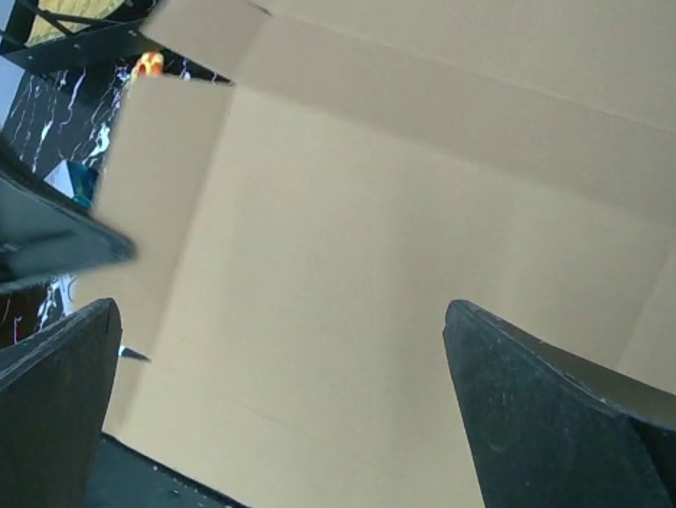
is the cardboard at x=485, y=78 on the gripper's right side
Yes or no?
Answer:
yes
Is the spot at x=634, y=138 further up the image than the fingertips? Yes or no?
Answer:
Yes.
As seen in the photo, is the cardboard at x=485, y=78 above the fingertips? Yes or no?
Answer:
Yes.
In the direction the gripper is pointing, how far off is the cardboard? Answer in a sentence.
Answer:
Moving straight along its axis, the tool tip reaches the level of the cardboard after 20.0 cm.
